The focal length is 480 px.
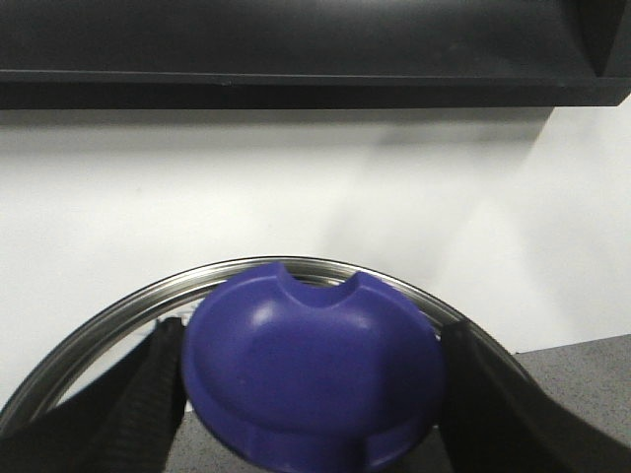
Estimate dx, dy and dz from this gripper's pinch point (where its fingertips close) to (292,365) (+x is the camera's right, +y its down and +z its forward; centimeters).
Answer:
(-0.5, 0.3, 0.3)

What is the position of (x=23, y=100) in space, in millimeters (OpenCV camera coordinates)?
(-160, -64, 267)

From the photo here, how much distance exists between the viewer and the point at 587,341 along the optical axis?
60.2cm

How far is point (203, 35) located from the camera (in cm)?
29.6

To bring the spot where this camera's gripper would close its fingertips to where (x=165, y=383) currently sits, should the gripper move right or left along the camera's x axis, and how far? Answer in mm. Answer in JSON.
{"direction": "left", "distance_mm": 32}

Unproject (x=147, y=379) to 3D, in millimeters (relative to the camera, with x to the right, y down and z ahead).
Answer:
(-33, 31, 94)

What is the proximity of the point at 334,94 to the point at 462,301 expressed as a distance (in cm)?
29.4

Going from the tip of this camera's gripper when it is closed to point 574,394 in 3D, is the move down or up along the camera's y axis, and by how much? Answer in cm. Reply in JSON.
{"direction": "down", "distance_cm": 15.5}

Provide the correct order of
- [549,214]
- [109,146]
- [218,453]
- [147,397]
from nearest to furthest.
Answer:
[147,397]
[109,146]
[218,453]
[549,214]

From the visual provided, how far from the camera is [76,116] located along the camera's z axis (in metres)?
0.335

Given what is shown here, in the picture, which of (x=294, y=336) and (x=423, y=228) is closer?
(x=294, y=336)

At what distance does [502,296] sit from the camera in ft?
1.734

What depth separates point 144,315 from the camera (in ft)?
0.577

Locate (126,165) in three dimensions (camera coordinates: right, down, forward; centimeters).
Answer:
(-13.8, -3.8, 35.6)

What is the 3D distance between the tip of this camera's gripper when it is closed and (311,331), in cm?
1.0

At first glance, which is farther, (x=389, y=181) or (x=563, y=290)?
(x=563, y=290)

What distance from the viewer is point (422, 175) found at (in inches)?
17.33

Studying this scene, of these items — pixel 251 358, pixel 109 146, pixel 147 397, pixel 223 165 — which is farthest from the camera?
pixel 223 165

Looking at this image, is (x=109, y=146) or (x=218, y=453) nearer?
(x=109, y=146)

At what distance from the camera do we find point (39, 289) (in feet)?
1.224

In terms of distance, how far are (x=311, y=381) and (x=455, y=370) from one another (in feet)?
0.110

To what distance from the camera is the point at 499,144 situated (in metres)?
0.451

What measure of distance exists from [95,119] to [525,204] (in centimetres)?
39.5

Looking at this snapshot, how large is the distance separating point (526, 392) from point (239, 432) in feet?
0.181

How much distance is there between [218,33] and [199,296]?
7.22 inches

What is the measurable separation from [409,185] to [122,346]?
373 millimetres

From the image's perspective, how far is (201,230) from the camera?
39.4 centimetres
